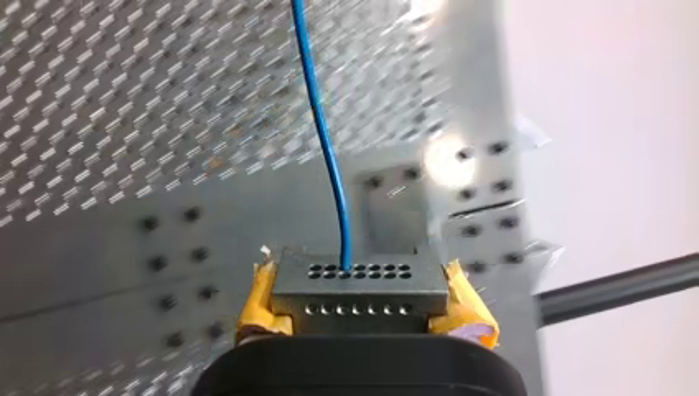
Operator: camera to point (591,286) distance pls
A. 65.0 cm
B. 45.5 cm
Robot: B
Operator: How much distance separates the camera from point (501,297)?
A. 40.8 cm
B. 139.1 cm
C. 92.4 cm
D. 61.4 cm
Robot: A
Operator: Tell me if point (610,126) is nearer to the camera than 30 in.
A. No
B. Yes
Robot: B
